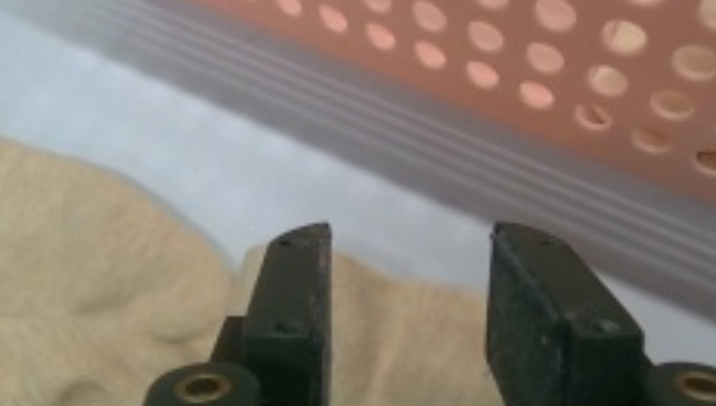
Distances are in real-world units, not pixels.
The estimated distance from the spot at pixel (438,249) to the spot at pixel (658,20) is 8cm.
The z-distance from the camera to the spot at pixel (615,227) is 18cm.
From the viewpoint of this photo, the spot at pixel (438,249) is 18cm away.
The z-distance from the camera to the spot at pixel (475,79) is 18cm.
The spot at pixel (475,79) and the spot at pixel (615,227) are 5cm apart.
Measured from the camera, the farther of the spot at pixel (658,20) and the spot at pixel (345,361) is the spot at pixel (345,361).
